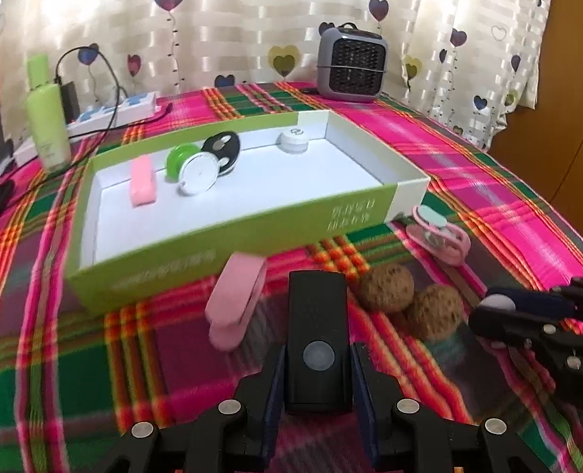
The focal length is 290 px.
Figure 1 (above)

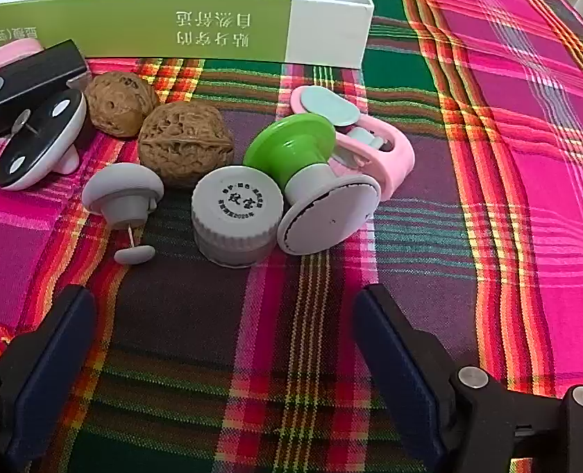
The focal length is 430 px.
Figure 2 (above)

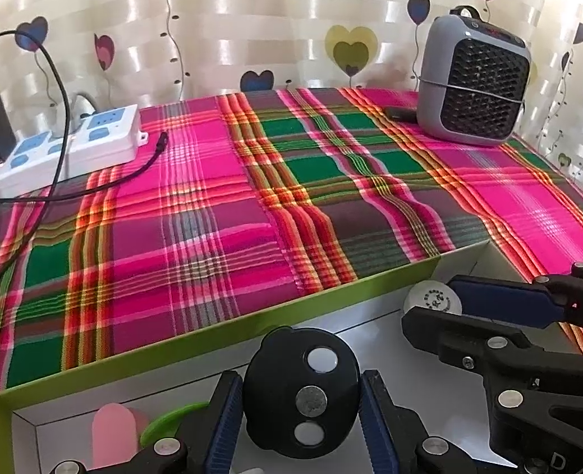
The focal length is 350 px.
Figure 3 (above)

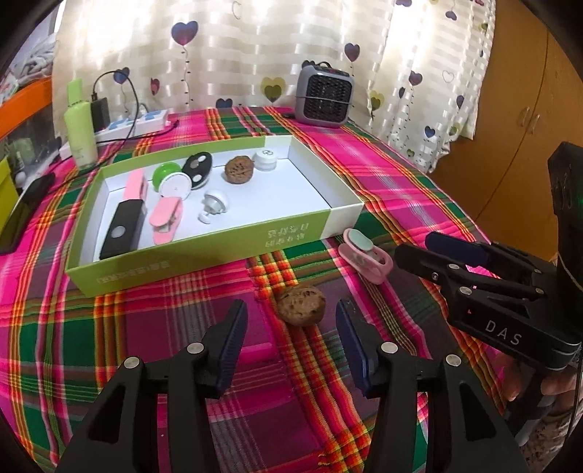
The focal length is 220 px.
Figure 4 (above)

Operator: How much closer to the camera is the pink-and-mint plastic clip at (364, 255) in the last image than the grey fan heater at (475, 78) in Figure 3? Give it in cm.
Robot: 10.0 cm
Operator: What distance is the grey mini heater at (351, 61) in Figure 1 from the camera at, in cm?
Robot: Approx. 40.7 cm
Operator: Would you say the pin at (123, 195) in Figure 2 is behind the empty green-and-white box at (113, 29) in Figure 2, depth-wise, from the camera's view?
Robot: No
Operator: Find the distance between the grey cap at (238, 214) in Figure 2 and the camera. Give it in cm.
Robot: Approx. 11.9 cm
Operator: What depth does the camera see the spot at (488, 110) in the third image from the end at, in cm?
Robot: Approx. 19.0 cm
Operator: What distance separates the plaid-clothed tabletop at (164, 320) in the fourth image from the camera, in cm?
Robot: Approx. 12.5 cm
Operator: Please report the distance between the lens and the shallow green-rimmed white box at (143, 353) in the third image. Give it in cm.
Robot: Approx. 10.8 cm
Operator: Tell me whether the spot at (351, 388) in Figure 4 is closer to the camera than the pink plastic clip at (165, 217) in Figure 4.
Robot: Yes
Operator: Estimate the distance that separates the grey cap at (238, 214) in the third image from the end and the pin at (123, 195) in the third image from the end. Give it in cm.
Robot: Approx. 3.4 cm
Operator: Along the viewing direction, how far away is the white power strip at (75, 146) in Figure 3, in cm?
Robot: Approx. 23.9 cm
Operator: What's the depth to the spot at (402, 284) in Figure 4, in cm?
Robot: Approx. 17.6 cm
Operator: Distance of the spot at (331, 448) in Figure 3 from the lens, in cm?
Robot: Approx. 10.0 cm
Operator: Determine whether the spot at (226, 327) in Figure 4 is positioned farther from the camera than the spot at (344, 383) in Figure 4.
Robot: No
